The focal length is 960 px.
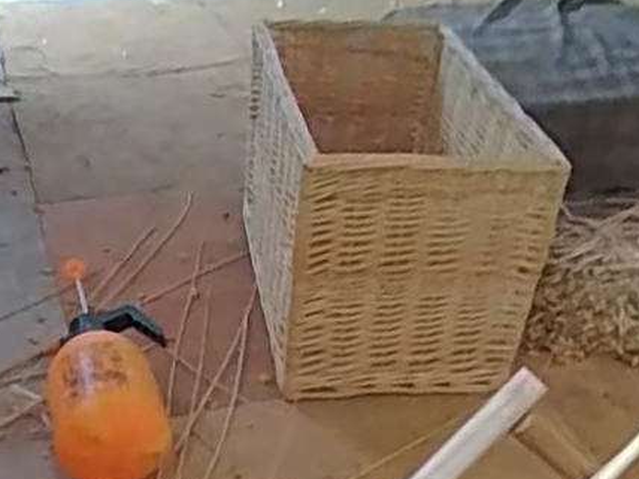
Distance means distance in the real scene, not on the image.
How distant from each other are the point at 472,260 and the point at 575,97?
3.274 ft

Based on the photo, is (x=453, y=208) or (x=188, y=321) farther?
(x=188, y=321)

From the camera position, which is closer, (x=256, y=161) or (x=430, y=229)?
(x=430, y=229)

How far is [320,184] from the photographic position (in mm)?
1175

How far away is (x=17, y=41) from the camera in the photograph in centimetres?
278.4

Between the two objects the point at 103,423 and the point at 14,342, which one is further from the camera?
the point at 14,342

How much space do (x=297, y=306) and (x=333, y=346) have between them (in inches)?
3.62

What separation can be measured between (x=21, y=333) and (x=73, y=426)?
41.3 cm

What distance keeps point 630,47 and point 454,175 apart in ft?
3.980

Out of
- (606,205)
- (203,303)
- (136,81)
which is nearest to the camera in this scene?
(203,303)

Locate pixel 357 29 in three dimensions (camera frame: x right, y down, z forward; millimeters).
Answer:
(70, -394, 1806)

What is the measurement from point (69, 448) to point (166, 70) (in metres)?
1.729

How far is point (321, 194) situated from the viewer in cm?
118.5

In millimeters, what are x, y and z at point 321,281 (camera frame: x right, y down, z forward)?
(3, 55, 1260)

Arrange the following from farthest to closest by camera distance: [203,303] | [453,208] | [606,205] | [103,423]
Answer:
1. [606,205]
2. [203,303]
3. [453,208]
4. [103,423]

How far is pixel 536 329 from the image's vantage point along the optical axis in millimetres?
1606

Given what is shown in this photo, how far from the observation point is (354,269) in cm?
126.5

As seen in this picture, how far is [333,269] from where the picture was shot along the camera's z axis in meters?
1.257

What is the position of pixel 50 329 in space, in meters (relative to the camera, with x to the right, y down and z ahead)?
(-0.412, 0.137, 1.440)

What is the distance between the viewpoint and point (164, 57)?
8.735 ft

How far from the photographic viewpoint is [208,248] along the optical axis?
1.854 m

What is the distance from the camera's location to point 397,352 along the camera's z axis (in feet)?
4.418
